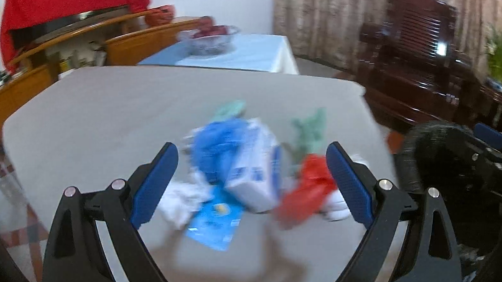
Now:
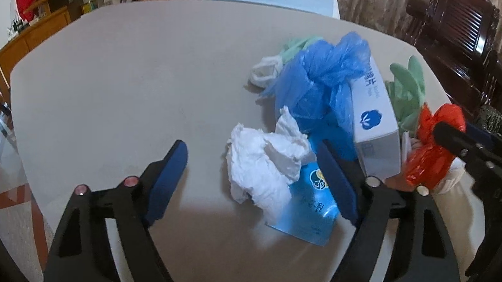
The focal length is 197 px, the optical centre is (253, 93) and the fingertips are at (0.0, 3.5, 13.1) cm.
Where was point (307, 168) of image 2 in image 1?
[209, 203]
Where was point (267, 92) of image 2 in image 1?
[191, 155]
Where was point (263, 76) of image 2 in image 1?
[188, 144]
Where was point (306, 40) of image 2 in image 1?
[228, 108]
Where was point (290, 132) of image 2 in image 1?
[197, 181]
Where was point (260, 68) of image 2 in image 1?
[188, 138]
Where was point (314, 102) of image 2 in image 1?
[209, 163]
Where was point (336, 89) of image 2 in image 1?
[222, 154]
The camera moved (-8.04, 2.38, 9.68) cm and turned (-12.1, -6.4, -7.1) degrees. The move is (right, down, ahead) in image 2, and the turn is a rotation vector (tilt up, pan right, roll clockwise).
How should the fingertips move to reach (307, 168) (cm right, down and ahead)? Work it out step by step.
In image 1: (209, 203)
Lens distortion: too large to triangulate
Depth ~ 13.7 cm
Right of the camera ~ 4.1 cm
Down from the camera ~ 5.7 cm
Offset = (right, down, depth) - fingertips = (4.1, 5.7, 13.7) - (0.0, 3.5, 13.1) = (4.1, 2.2, 0.6) cm
Between the fingers? no
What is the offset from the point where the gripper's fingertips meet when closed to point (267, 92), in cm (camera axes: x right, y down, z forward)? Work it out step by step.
In image 1: (191, 155)
Lens distortion: too large to triangulate
Depth ~ 20.2 cm
Right of the camera = (x - centre x) * depth / focal length = (267 - 253) * 20.2 / 197 = 1.4 cm
Down from the camera = (y - centre y) * depth / focal length = (92 - 93) * 20.2 / 197 = -0.1 cm
Offset = (right, down, depth) - fingertips = (1.4, -0.1, 20.2) - (0.0, 3.5, 13.1) = (1.4, -3.6, 7.1) cm
Between the fingers? no
